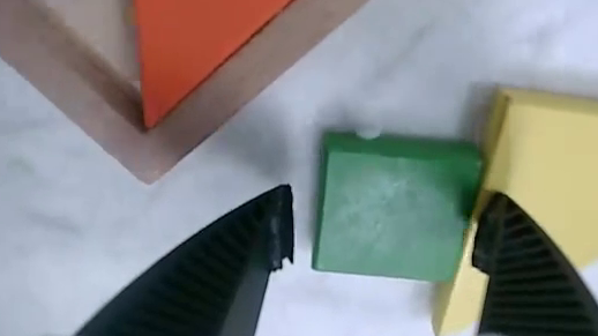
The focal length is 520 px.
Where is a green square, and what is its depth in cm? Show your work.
Location: (391, 203)
Edge pixels: (317, 201), (471, 213)
Apparent size = √((471 - 317)² + (213 - 201)²) = 154 px
Physical size ≈ 3.6 cm
Distance = focal length × physical size / apparent size = 520 × 3.6 / 154 = 12.2 cm
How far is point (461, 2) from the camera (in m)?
0.105
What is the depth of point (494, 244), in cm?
10.3
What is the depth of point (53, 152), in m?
0.122
